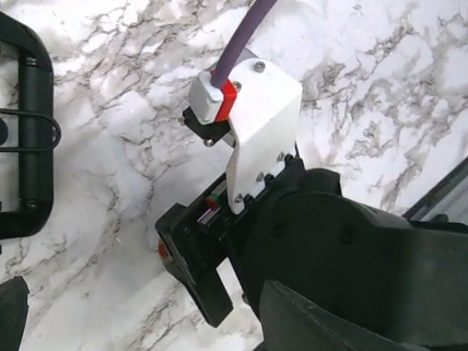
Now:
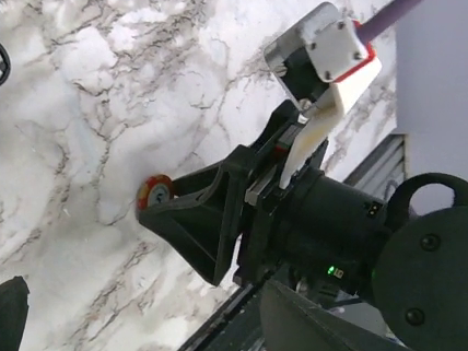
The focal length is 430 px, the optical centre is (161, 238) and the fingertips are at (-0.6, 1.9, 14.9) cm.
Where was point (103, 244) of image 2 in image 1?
[153, 267]
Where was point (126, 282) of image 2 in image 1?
[178, 300]
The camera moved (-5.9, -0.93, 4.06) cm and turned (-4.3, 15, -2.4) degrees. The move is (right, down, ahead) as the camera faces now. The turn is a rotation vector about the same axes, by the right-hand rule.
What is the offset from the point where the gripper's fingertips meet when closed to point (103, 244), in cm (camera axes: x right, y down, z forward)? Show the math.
Same point in image 1: (153, 267)
Lens distortion: small
With the camera's turn undone = (153, 267) rotated by (4.3, -15, 2.4) degrees = (37, 232)
Parallax in x = 37 − 103 = -66 px
Pixels from centre = 37 − 161 = -124 px
Depth = (focal length × move right − pixels from centre × move ahead) / parallax = (430 × (-5.9) − (-124) × 4.06) / (-66) = (-2537 − (-503.44)) / (-66) = -2033.56 / (-66) = 30.8 cm
Right of the camera = (x − centre x) × depth / focal length = (103 − 161) × 30.8 / 430 = -4.2 cm
Down from the camera = (y − centre y) × depth / focal length = (244 − 238) × 30.8 / 430 = 0.4 cm
From the fingertips = (right, down, depth) − fingertips = (-4.2, 0.4, 30.8) − (-0.6, 1.9, 14.9) = (-3.6, -1.5, 15.9) cm
If I closed now, would that point be between the fingertips? no
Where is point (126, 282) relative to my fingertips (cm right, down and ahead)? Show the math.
Same point in image 1: (178, 300)
Lens distortion: small
With the camera's turn undone = (178, 300) rotated by (4.3, -15, 2.4) degrees = (62, 267)
Parallax in x = 62 − 126 = -64 px
Pixels from centre = 62 − 161 = -99 px
Depth = (focal length × move right − pixels from centre × move ahead) / parallax = (430 × (-5.9) − (-99) × 4.06) / (-64) = (-2537 − (-401.94)) / (-64) = -2135.06 / (-64) = 33.4 cm
Right of the camera = (x − centre x) × depth / focal length = (126 − 161) × 33.4 / 430 = -2.7 cm
Down from the camera = (y − centre y) × depth / focal length = (282 − 238) × 33.4 / 430 = 3.4 cm
From the fingertips = (right, down, depth) − fingertips = (-2.7, 3.4, 33.4) − (-0.6, 1.9, 14.9) = (-2.1, 1.5, 18.5) cm
If I closed now, would that point be between the fingertips? no
